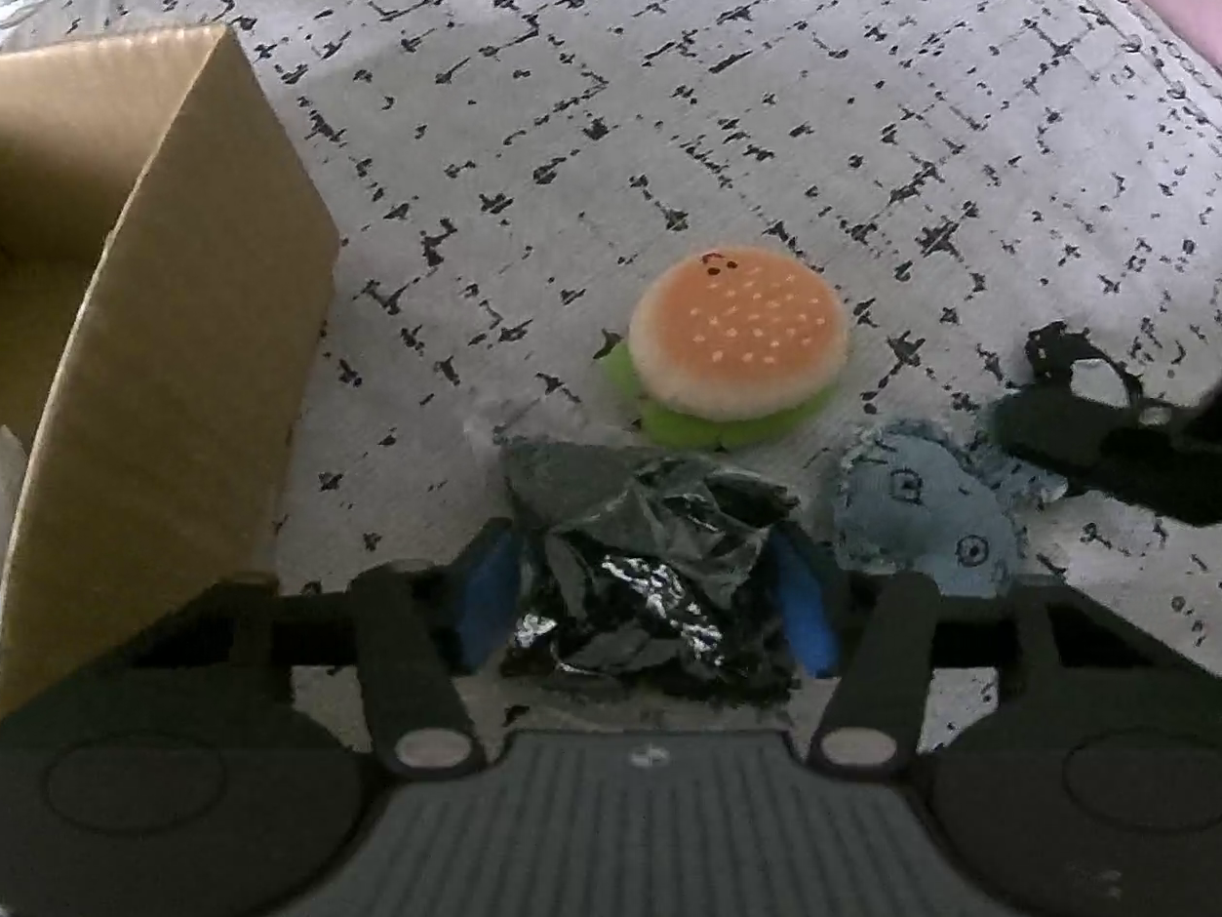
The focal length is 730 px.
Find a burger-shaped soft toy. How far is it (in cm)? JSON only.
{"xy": [732, 351], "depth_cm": 16.8}
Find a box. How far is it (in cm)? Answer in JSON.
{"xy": [158, 299], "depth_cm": 10.1}
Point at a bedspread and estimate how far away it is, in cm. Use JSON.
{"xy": [570, 30], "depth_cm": 24.2}
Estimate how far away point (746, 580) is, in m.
0.133
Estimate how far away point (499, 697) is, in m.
0.148
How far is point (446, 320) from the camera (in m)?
0.193
